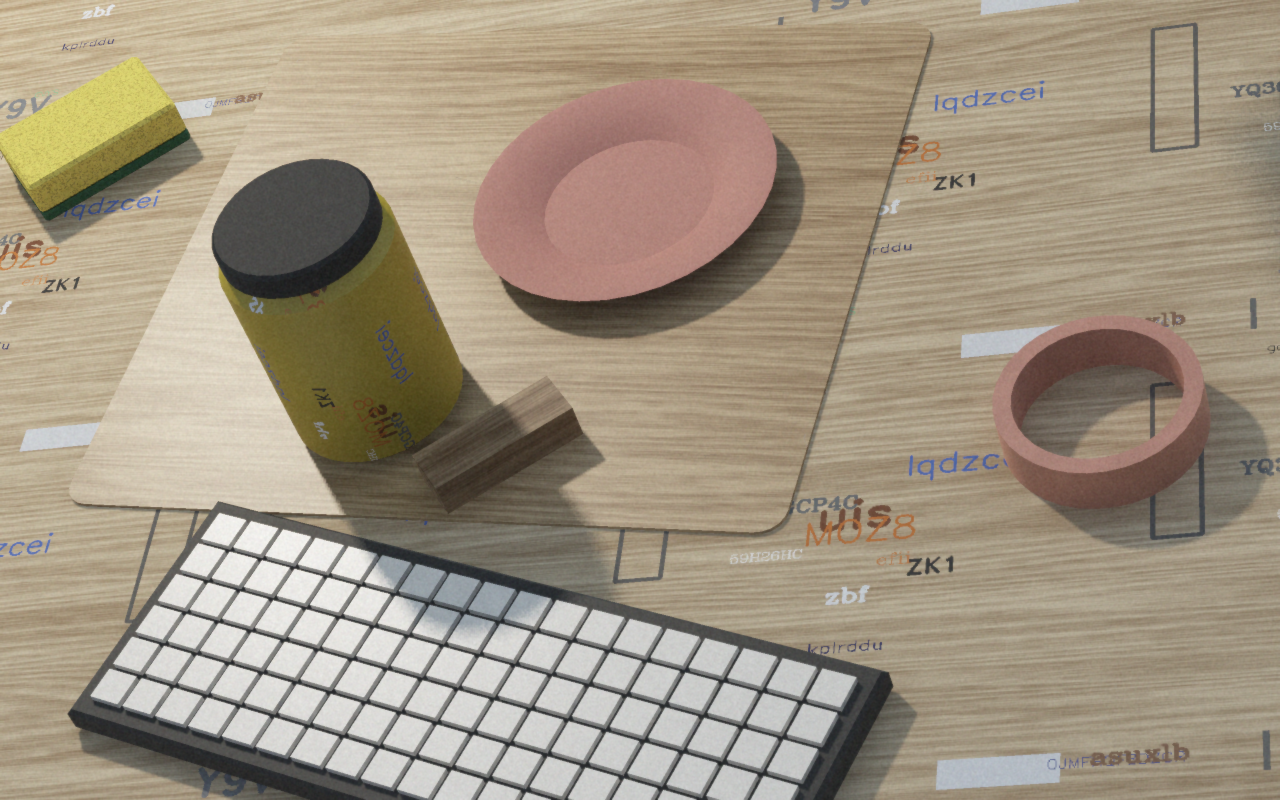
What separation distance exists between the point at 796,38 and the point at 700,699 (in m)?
0.436

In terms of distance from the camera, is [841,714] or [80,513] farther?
[80,513]

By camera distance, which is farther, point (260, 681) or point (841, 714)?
point (260, 681)

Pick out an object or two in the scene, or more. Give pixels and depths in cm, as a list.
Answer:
- keyboard (459,682): 131.1 cm
- plate (624,190): 151.4 cm

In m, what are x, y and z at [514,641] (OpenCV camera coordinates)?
(-0.055, 0.106, 1.316)

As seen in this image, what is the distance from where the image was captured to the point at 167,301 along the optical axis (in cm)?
155.7

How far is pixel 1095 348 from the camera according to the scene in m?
1.348

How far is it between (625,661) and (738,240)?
26.9 cm

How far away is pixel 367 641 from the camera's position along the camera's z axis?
1.339 metres

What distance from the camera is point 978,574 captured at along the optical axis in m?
1.294

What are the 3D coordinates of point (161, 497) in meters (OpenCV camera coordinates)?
(-0.232, 0.047, 1.459)

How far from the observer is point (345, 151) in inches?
63.03

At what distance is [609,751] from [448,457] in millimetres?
198

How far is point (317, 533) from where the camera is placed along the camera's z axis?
4.584ft

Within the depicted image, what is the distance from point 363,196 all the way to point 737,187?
0.684 feet

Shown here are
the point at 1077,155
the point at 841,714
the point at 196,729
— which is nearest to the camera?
the point at 841,714

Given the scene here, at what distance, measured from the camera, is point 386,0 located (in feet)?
5.526

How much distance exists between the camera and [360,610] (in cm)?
135.3
